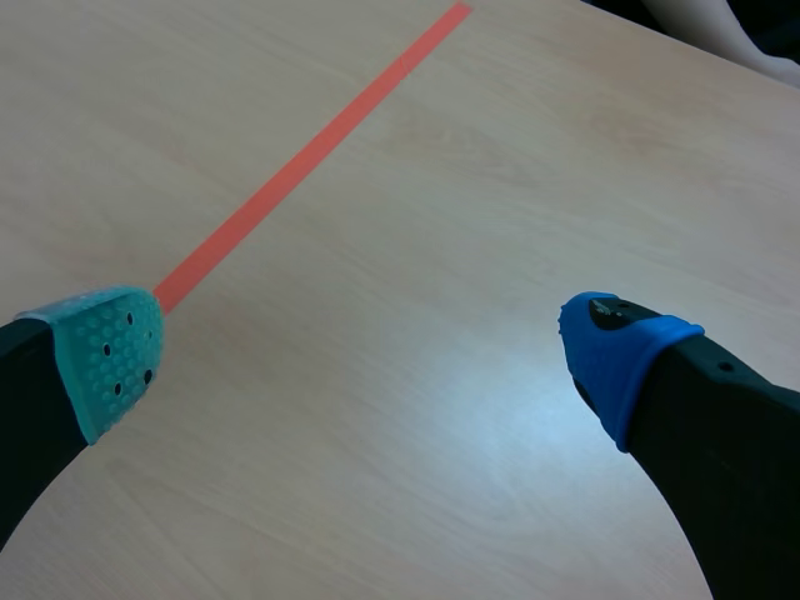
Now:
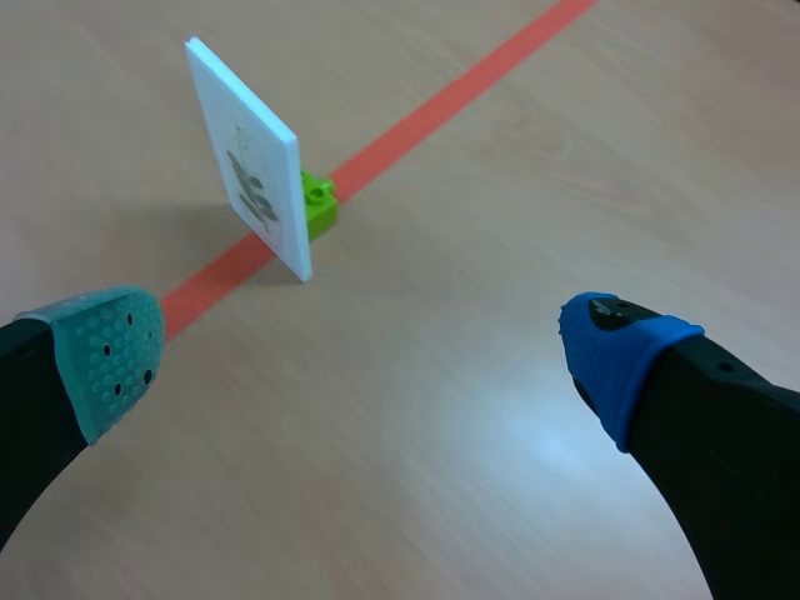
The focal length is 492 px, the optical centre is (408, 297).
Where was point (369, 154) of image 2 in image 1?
[299, 159]
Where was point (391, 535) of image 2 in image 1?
[358, 416]
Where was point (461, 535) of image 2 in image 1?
[408, 408]
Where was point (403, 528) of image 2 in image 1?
[366, 410]
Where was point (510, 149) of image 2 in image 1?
[405, 143]
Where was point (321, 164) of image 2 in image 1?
[264, 171]
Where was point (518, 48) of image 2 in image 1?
[401, 68]
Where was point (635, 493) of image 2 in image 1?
[526, 363]
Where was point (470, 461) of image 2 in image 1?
[407, 360]
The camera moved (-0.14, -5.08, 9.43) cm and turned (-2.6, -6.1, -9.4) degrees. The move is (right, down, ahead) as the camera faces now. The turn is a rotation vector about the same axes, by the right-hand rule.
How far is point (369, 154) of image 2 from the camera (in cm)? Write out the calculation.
Match in image 1: (299, 159)
Lens distortion: small
With the camera's turn undone = (299, 159) rotated by (2.6, 6.1, 9.4) degrees = (377, 125)
Shift in y = 125 - 154 = -29 px
Pixels from centre = 125 - 297 = -172 px
Depth = (focal length * move down - pixels from centre * move ahead) / shift = (492 * (-5.08) - (-172) * 9.43) / (-29) = (-2499.36 - (-1621.96)) / (-29) = -877.4 / (-29) = 30.3 cm
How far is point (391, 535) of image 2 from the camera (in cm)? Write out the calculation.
Match in image 1: (358, 416)
Lens distortion: small
With the camera's turn undone = (358, 416) rotated by (2.6, 6.1, 9.4) degrees = (394, 387)
Shift in y = 387 - 535 = -148 px
Pixels from centre = 387 - 297 = 90 px
Depth = (focal length * move down - pixels from centre * move ahead) / shift = (492 * (-5.08) - 90 * 9.43) / (-148) = (-2499.36 - 848.7) / (-148) = -3348.06 / (-148) = 22.6 cm
